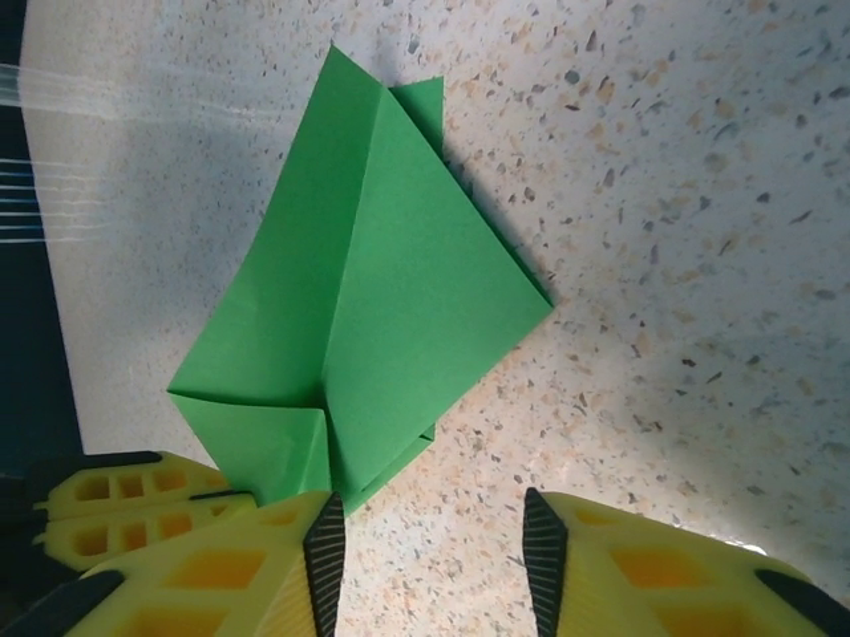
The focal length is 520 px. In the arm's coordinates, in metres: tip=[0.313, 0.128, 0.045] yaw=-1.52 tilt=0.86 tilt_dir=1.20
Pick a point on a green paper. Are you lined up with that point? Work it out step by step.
Green paper: pixel (376, 297)
Spot straight below the gripper: (557, 457)
Gap right in the picture ≈ -0.059 m
Gap up in the picture ≈ 0.033 m
Picture right, in the arm's axes = (cos(yaw), sin(yaw)) = (cos(-1.52), sin(-1.52)) = (0.051, -0.999)
Picture up, in the arm's axes = (-sin(yaw), cos(yaw)) = (0.999, 0.051)
Move = gap right × picture right + gap up × picture up = -0.059 × (0.051, -0.999) + 0.033 × (0.999, 0.051) = (0.030, 0.061) m
Goal = tip + move = (0.313, 0.128) + (0.030, 0.061) = (0.343, 0.189) m
Length of the move = √(0.030² + 0.061²) = 0.068 m
Lined up (within 0.02 m)? 0.068 ≥ 0.02, so no
